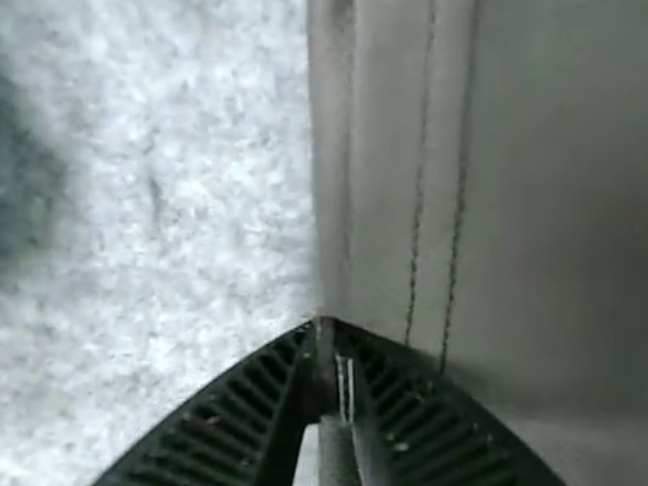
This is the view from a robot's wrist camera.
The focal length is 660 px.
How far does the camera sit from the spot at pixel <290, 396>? 108 millimeters.
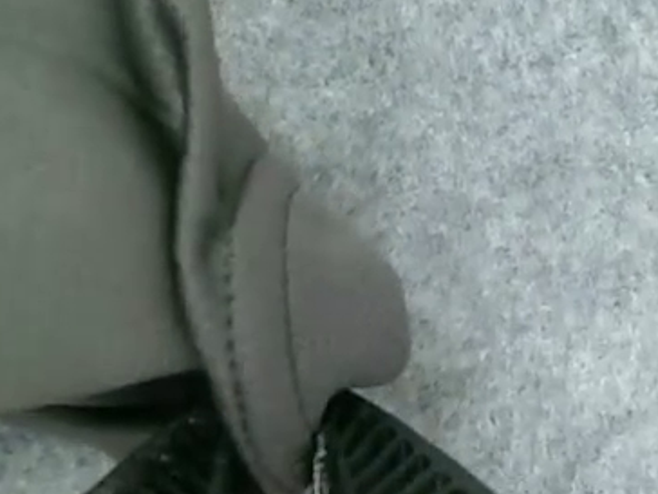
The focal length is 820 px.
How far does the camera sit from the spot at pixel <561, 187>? 195 millimeters.
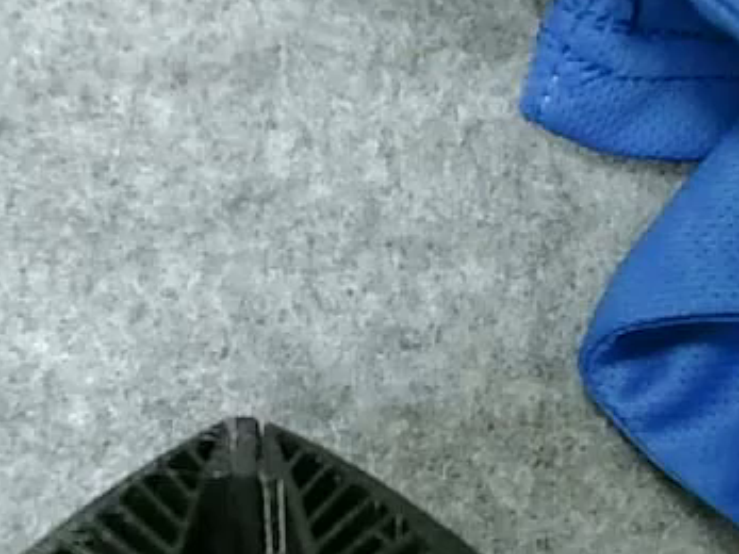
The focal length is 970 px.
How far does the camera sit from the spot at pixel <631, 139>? 138 millimeters.
